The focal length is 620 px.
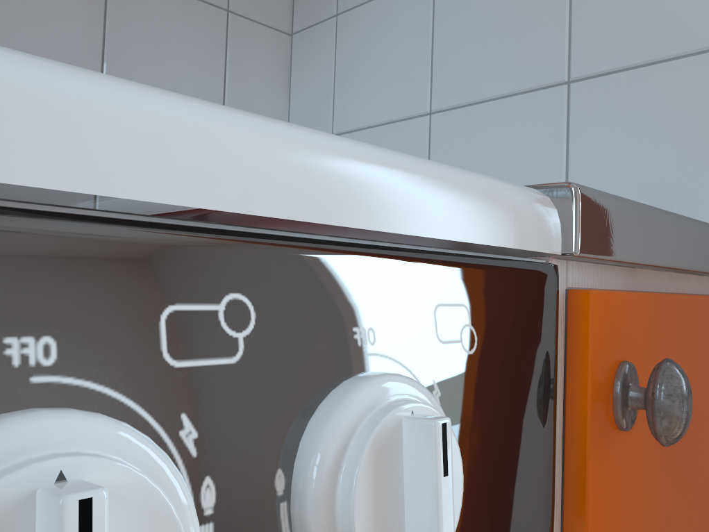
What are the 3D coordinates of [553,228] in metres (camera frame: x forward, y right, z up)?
(0.26, 0.08, 0.02)

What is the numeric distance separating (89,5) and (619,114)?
65 centimetres

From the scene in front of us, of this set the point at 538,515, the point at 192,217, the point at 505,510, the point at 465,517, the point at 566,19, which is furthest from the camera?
the point at 566,19

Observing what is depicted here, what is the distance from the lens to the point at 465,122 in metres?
0.76

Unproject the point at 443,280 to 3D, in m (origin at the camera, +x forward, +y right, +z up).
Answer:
(0.20, 0.03, 0.00)

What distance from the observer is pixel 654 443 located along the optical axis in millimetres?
336

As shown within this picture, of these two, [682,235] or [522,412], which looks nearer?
[522,412]

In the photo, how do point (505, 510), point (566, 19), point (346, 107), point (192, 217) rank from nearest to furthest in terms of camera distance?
1. point (505, 510)
2. point (192, 217)
3. point (566, 19)
4. point (346, 107)

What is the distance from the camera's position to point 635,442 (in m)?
0.32

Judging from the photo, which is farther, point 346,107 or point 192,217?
point 346,107

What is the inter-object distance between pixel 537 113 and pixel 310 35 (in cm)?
44

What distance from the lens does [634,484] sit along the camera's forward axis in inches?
12.5

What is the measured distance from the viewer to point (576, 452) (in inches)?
11.2

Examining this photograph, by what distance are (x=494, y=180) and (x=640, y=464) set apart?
0.19 meters

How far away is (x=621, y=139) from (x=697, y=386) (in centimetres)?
32

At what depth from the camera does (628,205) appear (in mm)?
313

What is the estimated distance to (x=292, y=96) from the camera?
3.29 ft

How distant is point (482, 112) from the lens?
0.74 meters

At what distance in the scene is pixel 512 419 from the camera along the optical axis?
224 millimetres

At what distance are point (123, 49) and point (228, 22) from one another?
0.19 metres

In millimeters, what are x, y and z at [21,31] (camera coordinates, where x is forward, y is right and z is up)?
(724, -400, 282)

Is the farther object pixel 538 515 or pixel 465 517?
pixel 538 515

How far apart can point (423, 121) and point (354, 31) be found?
21 cm
